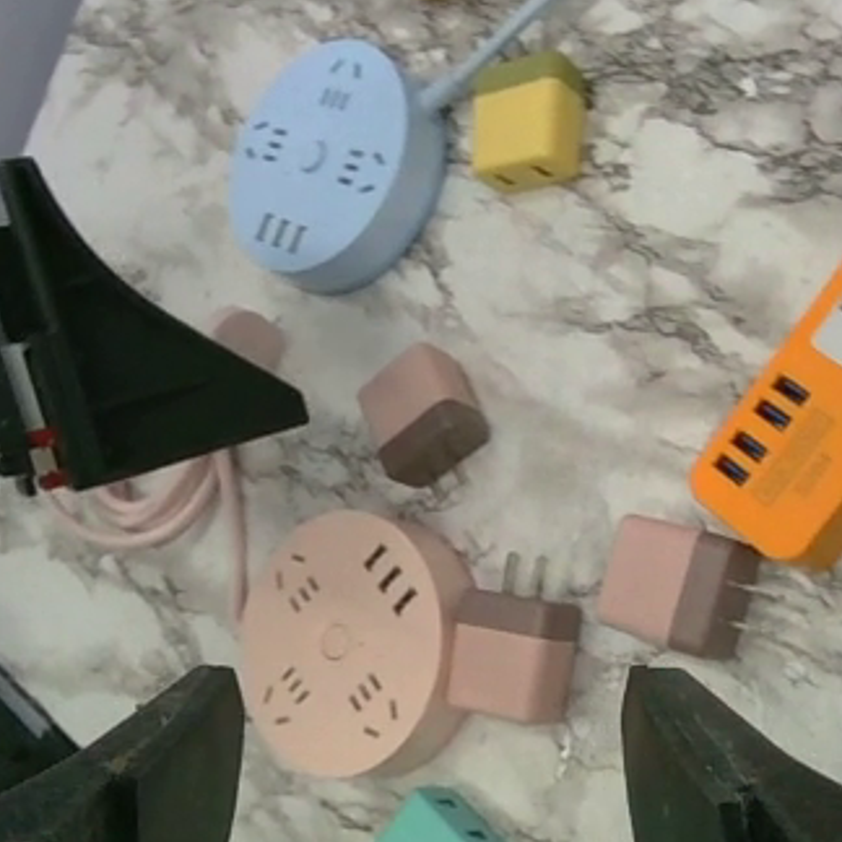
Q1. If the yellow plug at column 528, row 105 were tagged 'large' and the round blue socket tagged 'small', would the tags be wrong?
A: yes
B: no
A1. A: yes

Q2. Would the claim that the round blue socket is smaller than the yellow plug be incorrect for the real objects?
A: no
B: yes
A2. B: yes

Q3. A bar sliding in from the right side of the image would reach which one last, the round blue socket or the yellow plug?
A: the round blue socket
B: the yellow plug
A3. A: the round blue socket

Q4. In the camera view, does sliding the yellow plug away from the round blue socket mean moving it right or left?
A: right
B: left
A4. A: right

